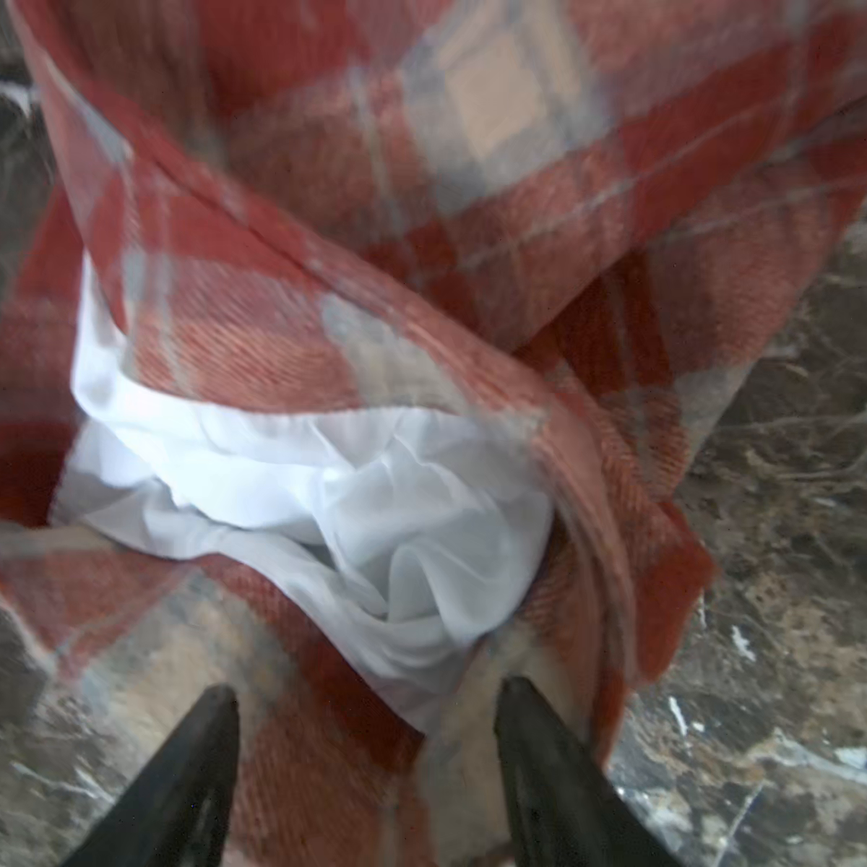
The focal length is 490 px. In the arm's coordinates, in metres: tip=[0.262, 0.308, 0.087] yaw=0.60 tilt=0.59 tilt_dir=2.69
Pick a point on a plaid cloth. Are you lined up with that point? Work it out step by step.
Plaid cloth: at (507, 212)
Going straight down, the gripper lands at: (434, 597)
Offset right in the image ≈ 0.027 m
Offset up in the image ≈ 0.101 m
Image right, in the arm's axes = (cos(yaw), sin(yaw)) = (cos(0.60), sin(0.60)) = (0.825, 0.565)
Image up, in the arm's axes = (-sin(yaw), cos(yaw)) = (-0.565, 0.825)
Move = offset right × image right + offset up × image up = 0.027 × (0.825, 0.565) + 0.101 × (-0.565, 0.825) = (-0.035, 0.099) m
New position = tip + move = (0.262, 0.308) + (-0.035, 0.099) = (0.227, 0.407) m
Length of the move = √((-0.035)² + 0.099²) = 0.105 m
Lined up (within 0.02 m)? 0.105 ≥ 0.02, so no
